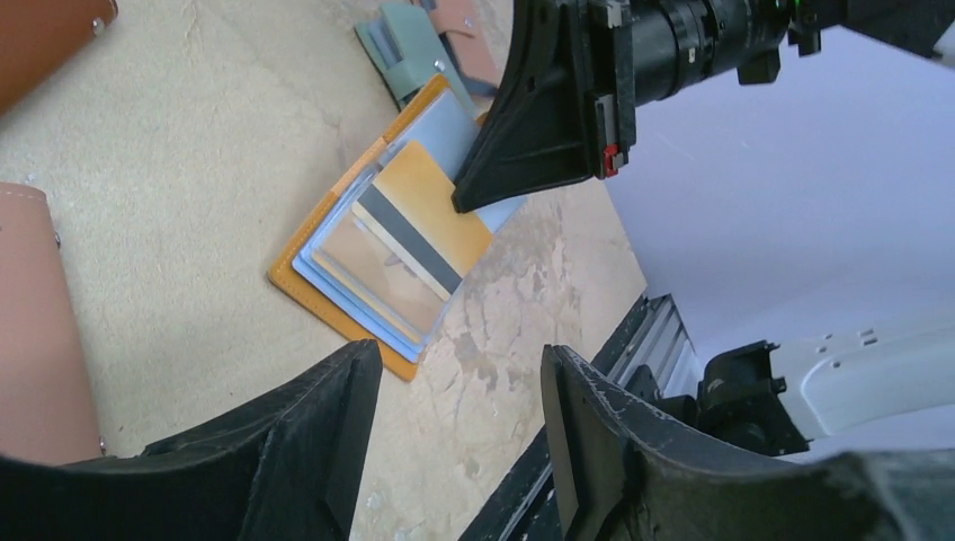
<question>To grab the pink wallet near column 35, row 339, do I steer left or right?</question>
<answer>Left</answer>
